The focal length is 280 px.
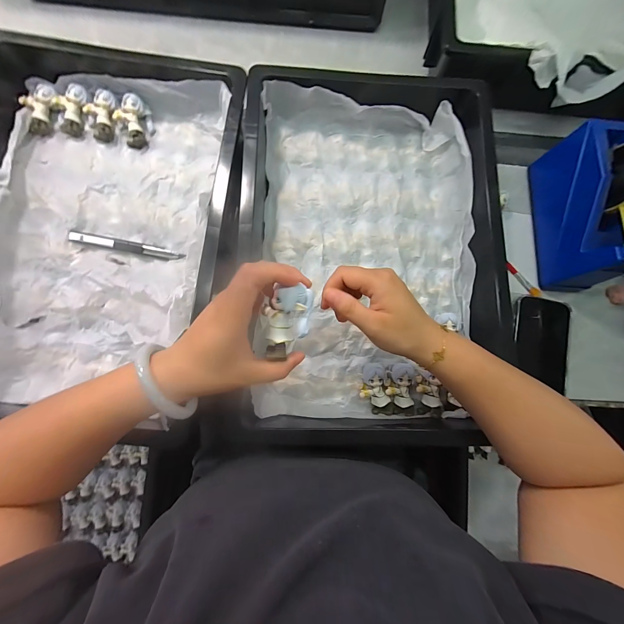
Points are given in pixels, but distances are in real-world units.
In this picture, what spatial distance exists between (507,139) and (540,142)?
1.81 inches

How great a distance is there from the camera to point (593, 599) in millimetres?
172

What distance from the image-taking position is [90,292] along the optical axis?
329mm

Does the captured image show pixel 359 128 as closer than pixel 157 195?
No

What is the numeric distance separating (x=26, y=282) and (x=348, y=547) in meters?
0.439

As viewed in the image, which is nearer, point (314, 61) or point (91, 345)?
point (91, 345)

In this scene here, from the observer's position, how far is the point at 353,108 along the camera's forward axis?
1.191 ft

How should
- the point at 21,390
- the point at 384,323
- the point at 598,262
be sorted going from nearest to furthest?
1. the point at 384,323
2. the point at 21,390
3. the point at 598,262

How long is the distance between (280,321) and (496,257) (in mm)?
272

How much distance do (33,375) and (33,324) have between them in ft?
0.197

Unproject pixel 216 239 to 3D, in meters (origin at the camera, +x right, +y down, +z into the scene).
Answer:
(-0.106, -0.080, 0.304)

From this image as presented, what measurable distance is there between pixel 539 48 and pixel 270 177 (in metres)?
0.389

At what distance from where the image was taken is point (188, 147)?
1.251 feet

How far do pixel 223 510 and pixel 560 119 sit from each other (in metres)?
0.694

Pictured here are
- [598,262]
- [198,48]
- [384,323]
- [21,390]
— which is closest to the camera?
[384,323]

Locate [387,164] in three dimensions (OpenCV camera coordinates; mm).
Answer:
(107, -211, 394)

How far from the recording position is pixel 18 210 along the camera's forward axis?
0.350 m

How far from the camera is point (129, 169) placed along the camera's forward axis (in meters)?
0.366

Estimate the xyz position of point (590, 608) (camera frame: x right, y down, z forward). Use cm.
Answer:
(17.1, 18.2, 17.0)

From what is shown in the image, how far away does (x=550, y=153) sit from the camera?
0.397 metres

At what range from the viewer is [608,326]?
0.417 meters

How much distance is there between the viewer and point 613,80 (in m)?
0.362
